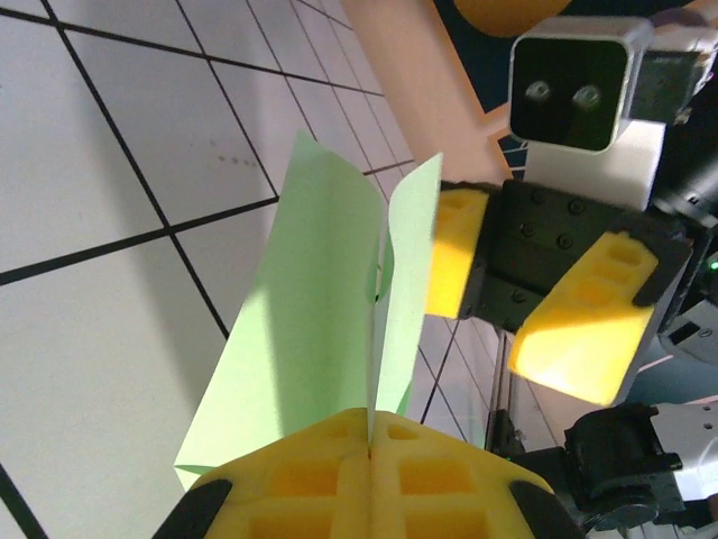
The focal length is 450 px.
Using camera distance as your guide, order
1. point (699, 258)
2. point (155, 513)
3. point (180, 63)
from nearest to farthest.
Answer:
point (155, 513), point (699, 258), point (180, 63)

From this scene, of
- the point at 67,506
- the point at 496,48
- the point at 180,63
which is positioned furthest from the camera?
the point at 496,48

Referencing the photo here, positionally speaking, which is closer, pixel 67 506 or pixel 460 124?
pixel 67 506

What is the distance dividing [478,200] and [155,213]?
5.59 inches

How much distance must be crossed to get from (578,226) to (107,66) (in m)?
0.223

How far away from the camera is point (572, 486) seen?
0.388 m

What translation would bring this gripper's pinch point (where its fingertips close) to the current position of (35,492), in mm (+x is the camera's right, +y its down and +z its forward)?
(-93, 29, 32)

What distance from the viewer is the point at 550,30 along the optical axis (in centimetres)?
14.9

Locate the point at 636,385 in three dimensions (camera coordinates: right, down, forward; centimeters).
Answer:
(42.6, 17.3, 66.9)

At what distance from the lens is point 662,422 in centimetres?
38.2

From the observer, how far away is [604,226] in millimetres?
173

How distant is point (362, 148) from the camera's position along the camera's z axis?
0.471 meters

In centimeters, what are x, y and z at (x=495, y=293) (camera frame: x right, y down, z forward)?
(6.4, 1.0, 20.4)

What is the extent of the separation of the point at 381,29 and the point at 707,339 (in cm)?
59.8

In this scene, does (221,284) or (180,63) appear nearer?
(221,284)

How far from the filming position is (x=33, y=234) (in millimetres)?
151

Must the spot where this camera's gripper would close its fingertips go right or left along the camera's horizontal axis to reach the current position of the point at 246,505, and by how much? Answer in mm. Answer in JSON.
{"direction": "left", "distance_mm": 16}

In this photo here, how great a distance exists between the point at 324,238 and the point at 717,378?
2.450 feet

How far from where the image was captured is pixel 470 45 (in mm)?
631

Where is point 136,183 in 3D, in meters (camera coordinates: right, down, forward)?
(-0.098, -0.039, 0.197)

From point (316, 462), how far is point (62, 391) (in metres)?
0.112

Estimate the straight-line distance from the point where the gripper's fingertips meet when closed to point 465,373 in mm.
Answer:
417

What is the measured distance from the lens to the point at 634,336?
12.7 centimetres

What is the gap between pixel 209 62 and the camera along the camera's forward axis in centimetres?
28.3

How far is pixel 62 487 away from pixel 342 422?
10.4 cm

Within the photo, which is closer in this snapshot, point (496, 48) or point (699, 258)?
point (699, 258)

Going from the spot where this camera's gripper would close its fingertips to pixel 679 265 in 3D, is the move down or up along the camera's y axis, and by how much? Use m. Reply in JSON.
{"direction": "up", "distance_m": 0.036}
